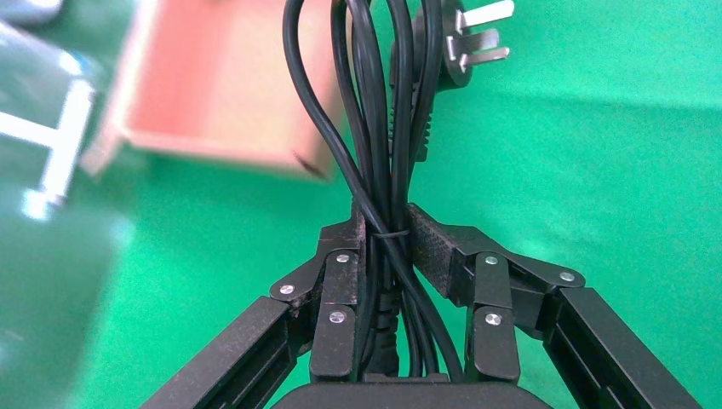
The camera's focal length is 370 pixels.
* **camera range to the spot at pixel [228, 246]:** 33 centimetres.
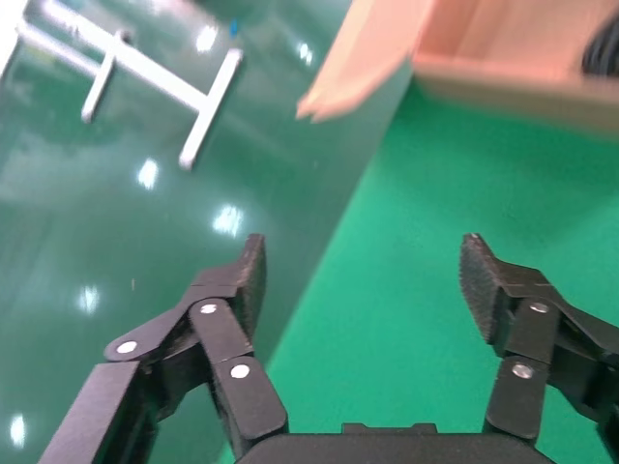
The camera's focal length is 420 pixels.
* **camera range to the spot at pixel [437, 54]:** 34 centimetres.
